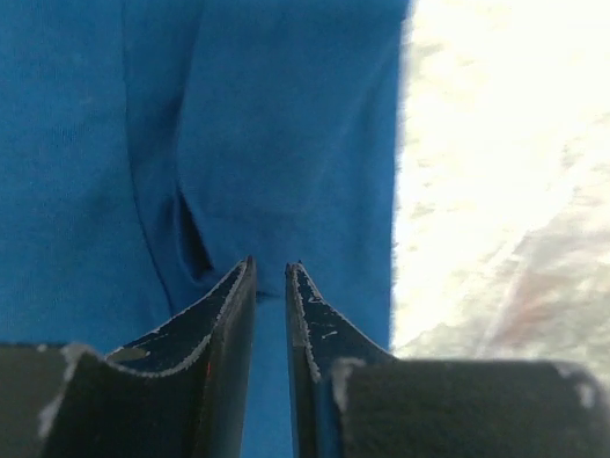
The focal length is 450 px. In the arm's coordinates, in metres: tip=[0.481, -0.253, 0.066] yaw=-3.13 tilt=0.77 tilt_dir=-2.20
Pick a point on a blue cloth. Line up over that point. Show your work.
Blue cloth: at (152, 110)
Spot straight below the gripper: (223, 236)
Gap right in the picture ≈ -0.024 m
Gap up in the picture ≈ 0.050 m
Picture right, in the arm's axes = (cos(yaw), sin(yaw)) = (cos(-3.13), sin(-3.13)) = (-1.000, -0.012)
Picture up, in the arm's axes = (-sin(yaw), cos(yaw)) = (0.012, -1.000)
Move = gap right × picture right + gap up × picture up = -0.024 × (-1.000, -0.012) + 0.050 × (0.012, -1.000) = (0.025, -0.050) m
Target = tip + move = (0.481, -0.253) + (0.025, -0.050) = (0.506, -0.303) m
Length of the move = √(0.025² + (-0.050)²) = 0.056 m
Lined up before the move (within 0.02 m)? 0.056 ≥ 0.02, so no
